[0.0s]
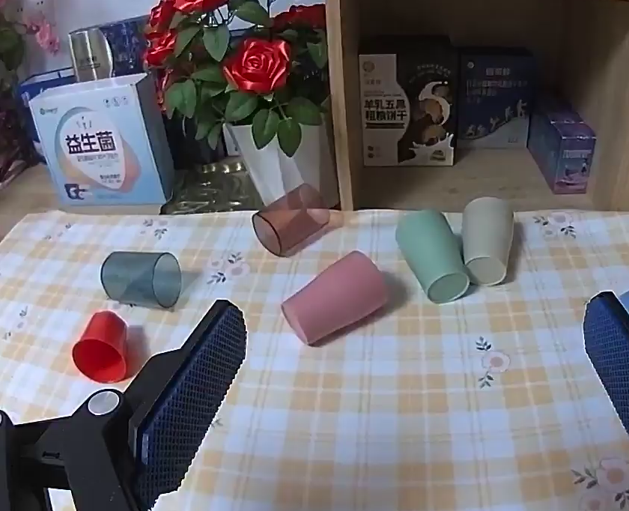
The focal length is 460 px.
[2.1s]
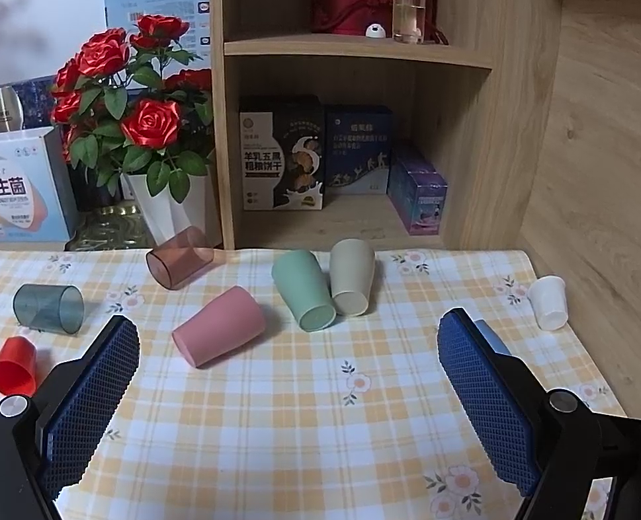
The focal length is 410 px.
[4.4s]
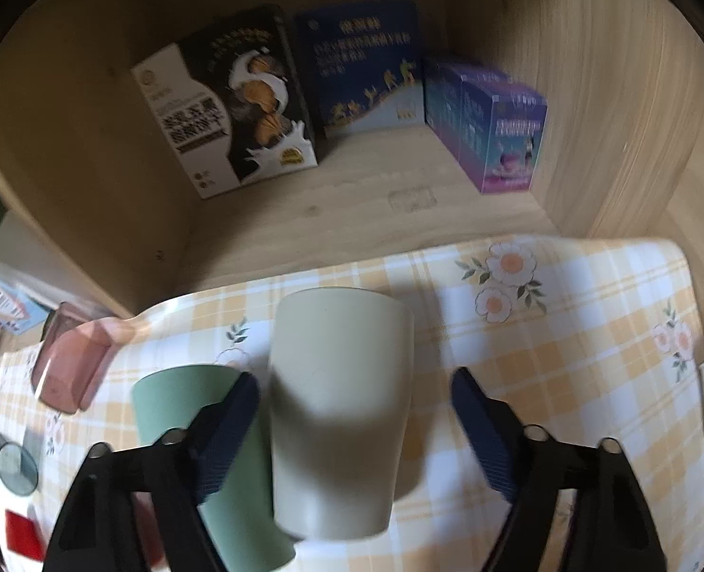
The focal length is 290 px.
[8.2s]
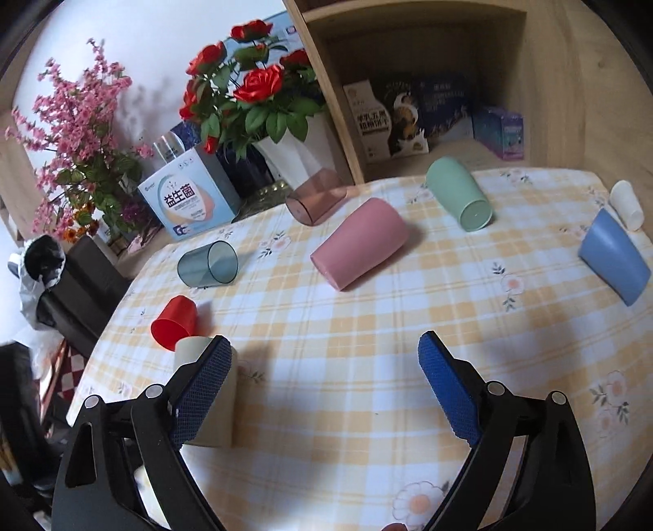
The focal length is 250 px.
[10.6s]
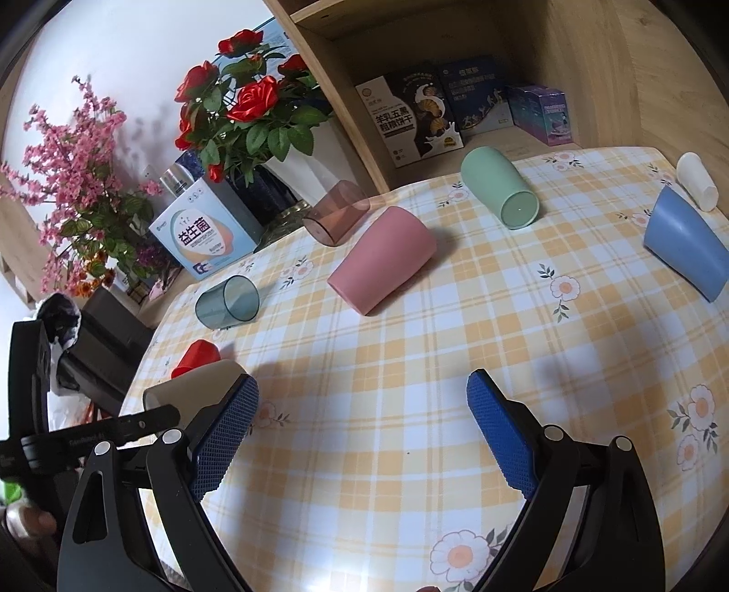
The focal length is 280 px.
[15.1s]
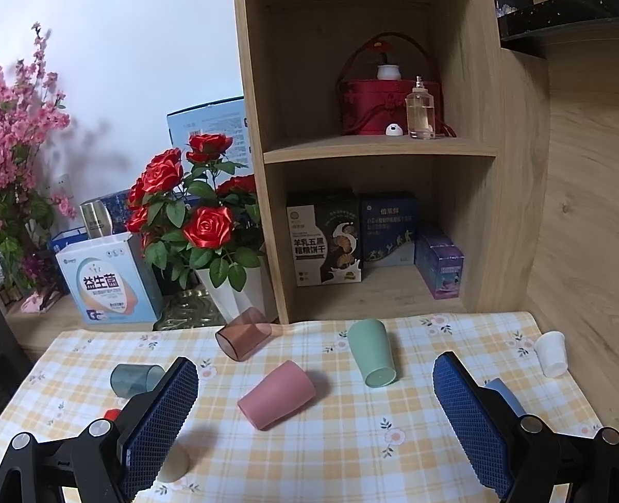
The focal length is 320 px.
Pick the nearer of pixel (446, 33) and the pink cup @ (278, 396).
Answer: The pink cup @ (278, 396).
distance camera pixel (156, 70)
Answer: Roughly 29.4 inches.
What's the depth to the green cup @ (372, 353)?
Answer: Roughly 19.0 inches.
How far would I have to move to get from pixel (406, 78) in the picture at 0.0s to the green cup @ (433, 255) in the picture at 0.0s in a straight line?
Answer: Roughly 14.9 inches.
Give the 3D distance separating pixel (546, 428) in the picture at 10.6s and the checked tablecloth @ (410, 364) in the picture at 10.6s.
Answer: Roughly 6.6 inches.
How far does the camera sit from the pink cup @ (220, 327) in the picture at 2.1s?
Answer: Roughly 19.0 inches.
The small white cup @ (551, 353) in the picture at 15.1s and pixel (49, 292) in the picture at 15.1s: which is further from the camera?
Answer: Pixel (49, 292) in the picture at 15.1s.
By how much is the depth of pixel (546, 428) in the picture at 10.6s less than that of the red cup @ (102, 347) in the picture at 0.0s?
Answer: 17.2 inches.
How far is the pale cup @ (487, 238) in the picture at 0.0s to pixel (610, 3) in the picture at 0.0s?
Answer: Roughly 16.7 inches.
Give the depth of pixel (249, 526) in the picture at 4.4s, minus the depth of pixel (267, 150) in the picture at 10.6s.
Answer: -11.8 inches.
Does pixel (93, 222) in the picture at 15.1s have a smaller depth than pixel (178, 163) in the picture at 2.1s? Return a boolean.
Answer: False
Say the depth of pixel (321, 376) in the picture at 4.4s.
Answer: Roughly 4.2 inches.
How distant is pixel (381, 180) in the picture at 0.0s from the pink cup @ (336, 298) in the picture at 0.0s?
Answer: Roughly 15.4 inches.
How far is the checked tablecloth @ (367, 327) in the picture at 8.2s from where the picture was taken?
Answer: Roughly 9.9 inches.
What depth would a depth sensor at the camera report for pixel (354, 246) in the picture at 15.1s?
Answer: Roughly 31.2 inches.
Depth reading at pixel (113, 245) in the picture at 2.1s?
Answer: Roughly 29.1 inches.
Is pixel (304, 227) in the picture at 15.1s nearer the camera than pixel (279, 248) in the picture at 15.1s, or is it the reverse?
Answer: Pixel (279, 248) in the picture at 15.1s.
